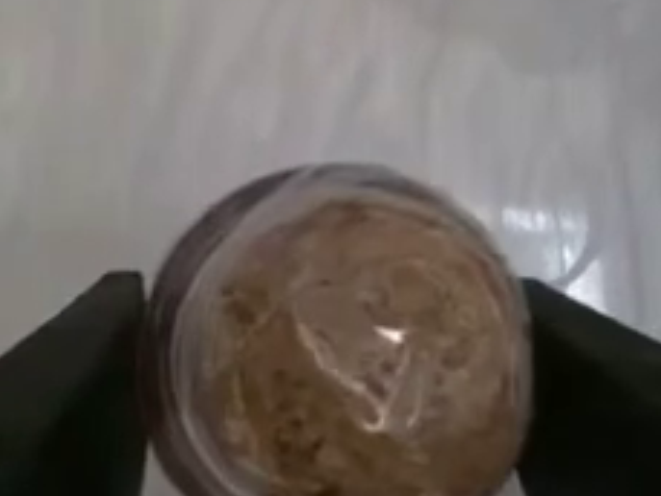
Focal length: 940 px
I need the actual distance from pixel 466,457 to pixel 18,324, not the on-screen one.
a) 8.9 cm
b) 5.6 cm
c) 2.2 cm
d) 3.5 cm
a
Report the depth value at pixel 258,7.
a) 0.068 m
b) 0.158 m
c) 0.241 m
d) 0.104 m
b
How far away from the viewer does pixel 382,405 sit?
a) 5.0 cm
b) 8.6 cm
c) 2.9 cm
b
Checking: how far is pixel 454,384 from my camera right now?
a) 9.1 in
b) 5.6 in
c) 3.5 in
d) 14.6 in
c
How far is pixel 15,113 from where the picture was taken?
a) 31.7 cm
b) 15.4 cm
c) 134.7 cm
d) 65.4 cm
b
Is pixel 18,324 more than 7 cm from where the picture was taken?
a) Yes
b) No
a
